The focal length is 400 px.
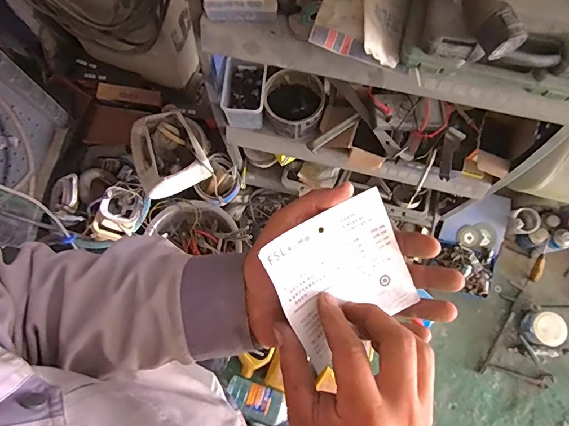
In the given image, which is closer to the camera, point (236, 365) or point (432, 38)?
point (432, 38)

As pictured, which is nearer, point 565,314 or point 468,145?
point 468,145

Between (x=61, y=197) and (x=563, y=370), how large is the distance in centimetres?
181.3

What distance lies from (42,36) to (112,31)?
58.4cm

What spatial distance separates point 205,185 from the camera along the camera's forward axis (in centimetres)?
139.0

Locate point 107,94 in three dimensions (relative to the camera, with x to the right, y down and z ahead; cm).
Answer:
(-65.4, -43.8, 145.7)

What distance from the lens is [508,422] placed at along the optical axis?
1325 millimetres

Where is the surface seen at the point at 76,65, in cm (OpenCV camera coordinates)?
(-80.6, -57.4, 152.2)

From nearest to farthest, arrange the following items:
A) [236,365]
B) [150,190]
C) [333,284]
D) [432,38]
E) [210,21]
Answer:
1. [333,284]
2. [432,38]
3. [210,21]
4. [150,190]
5. [236,365]

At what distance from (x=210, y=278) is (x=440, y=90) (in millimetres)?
601

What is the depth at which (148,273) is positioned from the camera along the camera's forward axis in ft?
1.054

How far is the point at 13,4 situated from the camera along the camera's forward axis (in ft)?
4.365

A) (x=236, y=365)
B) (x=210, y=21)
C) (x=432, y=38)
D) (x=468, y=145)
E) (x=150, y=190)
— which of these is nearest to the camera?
(x=432, y=38)

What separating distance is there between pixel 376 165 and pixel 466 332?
2.551 ft

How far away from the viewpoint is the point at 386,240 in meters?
0.315

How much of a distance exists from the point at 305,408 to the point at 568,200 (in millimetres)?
1246

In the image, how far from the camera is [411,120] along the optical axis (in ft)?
3.134

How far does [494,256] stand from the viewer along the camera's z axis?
1393mm

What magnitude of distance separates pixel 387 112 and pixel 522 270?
91.8 centimetres

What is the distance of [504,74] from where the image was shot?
0.658 meters

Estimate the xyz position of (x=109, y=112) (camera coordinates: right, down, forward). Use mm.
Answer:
(-652, -373, 1468)

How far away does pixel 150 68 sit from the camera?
53.10 inches

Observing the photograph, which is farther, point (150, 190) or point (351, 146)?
point (150, 190)
